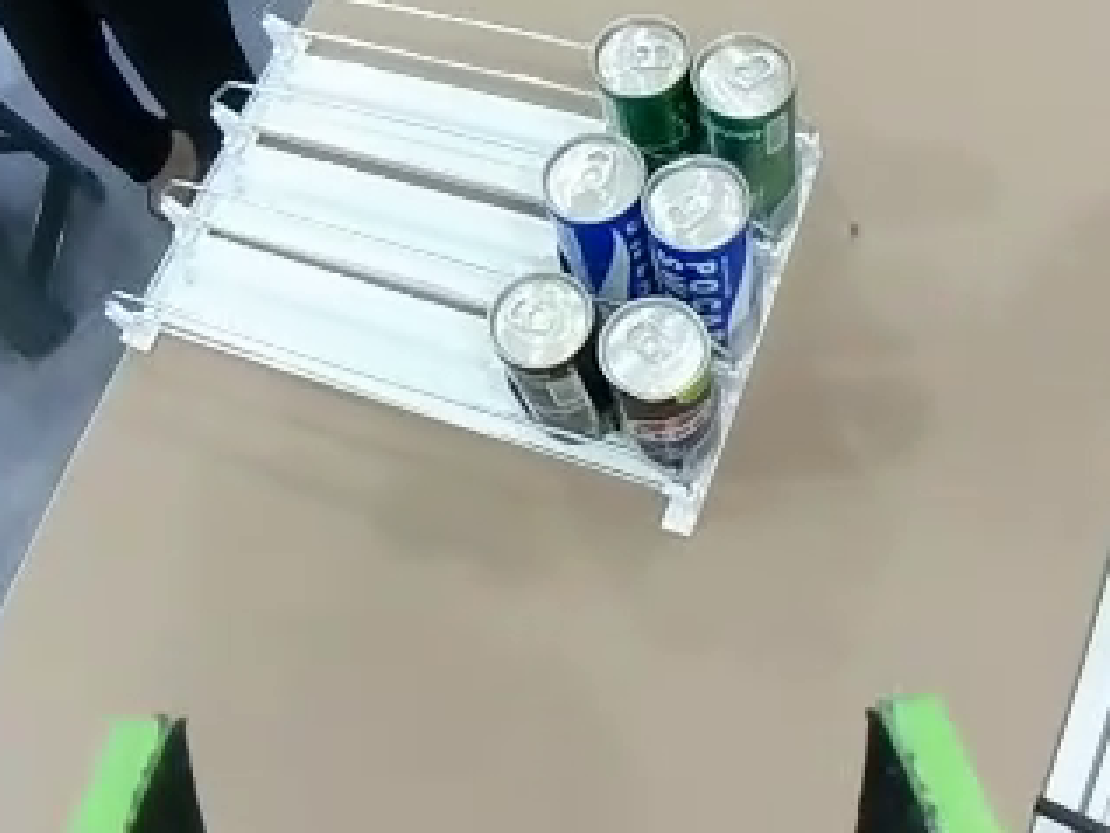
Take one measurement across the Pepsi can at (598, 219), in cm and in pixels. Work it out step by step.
True span ≈ 4.2 cm
Opposite edges: (553, 224), (641, 216)
Apparent span = √((641 − 553)² + (224 − 216)²) = 88 px
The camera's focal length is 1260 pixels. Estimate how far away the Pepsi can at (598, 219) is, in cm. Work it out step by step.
Distance = focal length × true span / apparent span = 1260 × 4.2 / 88 = 60.1 cm
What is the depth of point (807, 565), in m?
0.65
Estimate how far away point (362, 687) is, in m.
0.67
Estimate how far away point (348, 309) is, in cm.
75.4
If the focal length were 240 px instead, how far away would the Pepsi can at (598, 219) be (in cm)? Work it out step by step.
Distance = focal length × true span / apparent span = 240 × 4.2 / 88 = 11.5 cm
